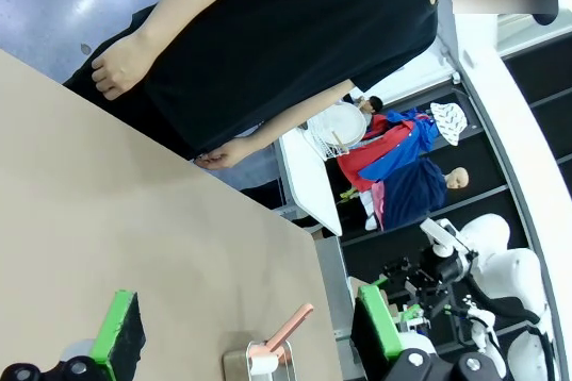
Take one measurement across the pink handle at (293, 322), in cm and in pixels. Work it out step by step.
True span ~ 10.9 cm
Endpoints: (268, 349), (311, 304)
Span in the image = sqrt((311 - 268)**2 + (349 - 304)**2) = 62 px
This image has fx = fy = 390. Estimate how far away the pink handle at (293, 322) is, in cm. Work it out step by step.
Depth = focal length * true span / span in the image = 390 * 10.9 / 62 = 68.6 cm
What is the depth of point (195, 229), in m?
0.683
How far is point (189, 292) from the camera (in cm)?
60.6
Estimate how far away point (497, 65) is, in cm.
369.7
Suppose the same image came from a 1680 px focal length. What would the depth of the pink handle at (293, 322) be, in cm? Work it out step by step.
Depth = focal length * true span / span in the image = 1680 * 10.9 / 62 = 295.4 cm
